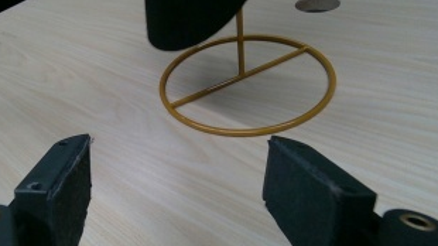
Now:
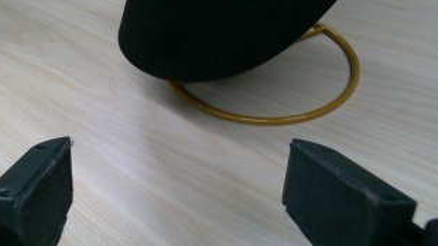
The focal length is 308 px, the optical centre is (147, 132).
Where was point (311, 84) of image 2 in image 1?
[291, 98]
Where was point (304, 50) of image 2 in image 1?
[288, 68]
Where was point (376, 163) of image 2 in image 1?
[344, 163]
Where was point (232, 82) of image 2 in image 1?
[220, 101]
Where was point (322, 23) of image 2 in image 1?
[305, 43]
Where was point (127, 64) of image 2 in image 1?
[132, 92]
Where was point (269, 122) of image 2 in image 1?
[249, 133]
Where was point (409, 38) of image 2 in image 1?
[387, 51]
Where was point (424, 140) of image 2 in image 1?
[391, 141]
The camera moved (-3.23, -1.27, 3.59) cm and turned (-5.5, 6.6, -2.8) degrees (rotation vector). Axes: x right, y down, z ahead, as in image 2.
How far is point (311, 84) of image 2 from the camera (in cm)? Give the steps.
Match in image 1: (291, 98)
Lens distortion: small
Without the rotation = (291, 98) rotated by (5.5, -6.6, 2.8) degrees = (254, 76)
Parallax in x = 254 − 311 = -57 px
Pixels from centre = 254 − 147 = 107 px
Depth = (focal length × move right − pixels from centre × move ahead) ÷ parallax = (308 × (-3.23) − 107 × 3.59) ÷ (-57) = (-994.84 − 384.13) ÷ (-57) = -1378.97 ÷ (-57) = 24.2 cm
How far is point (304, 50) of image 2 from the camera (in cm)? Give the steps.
Match in image 1: (288, 68)
Lens distortion: small
Without the rotation = (288, 68) rotated by (5.5, -6.6, 2.8) degrees = (253, 46)
Parallax in x = 253 − 304 = -51 px
Pixels from centre = 253 − 147 = 106 px
Depth = (focal length × move right − pixels from centre × move ahead) ÷ parallax = (308 × (-3.23) − 106 × 3.59) ÷ (-51) = (-994.84 − 380.54) ÷ (-51) = -1375.38 ÷ (-51) = 27.0 cm
